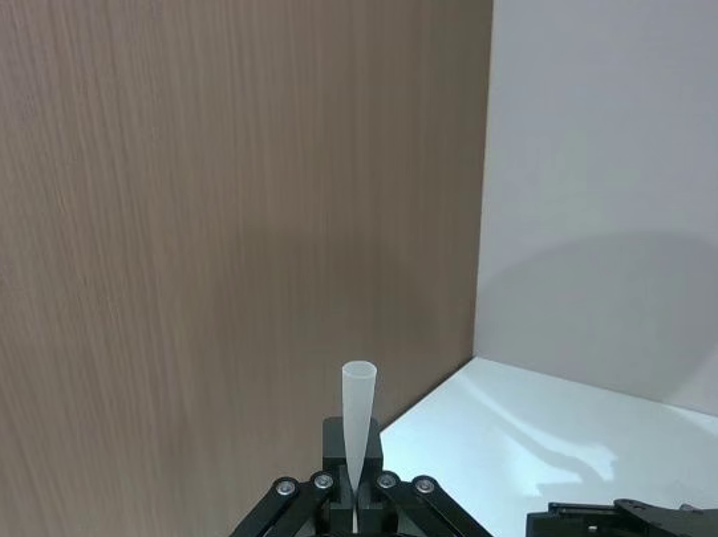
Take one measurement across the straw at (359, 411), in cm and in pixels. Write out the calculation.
Real size ≈ 3.7 cm
Endpoints: (359, 361), (359, 483)
Size in the image = 483 − 361 = 122 px
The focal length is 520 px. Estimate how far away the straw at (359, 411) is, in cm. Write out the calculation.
Distance from the camera = focal length × real size / size in the image = 520 × 3.7 / 122 = 15.8 cm
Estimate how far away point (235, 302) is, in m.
0.44
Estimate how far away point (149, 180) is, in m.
0.35
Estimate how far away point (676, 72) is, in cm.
58.8
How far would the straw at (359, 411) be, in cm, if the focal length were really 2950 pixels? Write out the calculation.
Distance from the camera = focal length × real size / size in the image = 2950 × 3.7 / 122 = 89.5 cm
